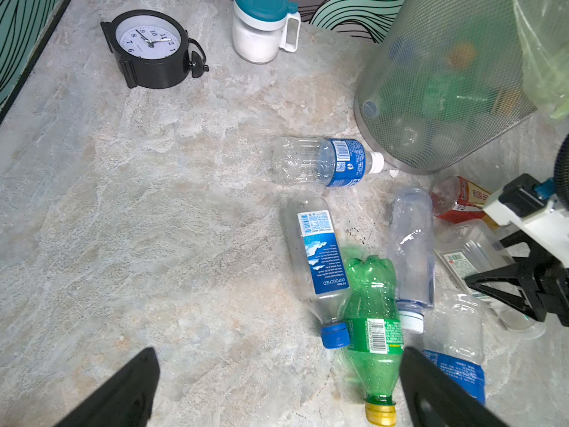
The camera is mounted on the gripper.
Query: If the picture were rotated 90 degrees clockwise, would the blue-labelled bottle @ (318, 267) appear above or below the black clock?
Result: Below.
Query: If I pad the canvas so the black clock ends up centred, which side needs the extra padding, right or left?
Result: Left.
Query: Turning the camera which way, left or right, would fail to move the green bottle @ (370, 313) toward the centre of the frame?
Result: Left.
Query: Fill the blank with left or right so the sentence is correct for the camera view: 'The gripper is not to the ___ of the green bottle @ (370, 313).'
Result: Right.
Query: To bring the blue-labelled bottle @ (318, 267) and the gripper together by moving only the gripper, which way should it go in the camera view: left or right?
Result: Right.
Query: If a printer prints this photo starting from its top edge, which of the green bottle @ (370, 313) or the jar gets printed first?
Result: The jar.
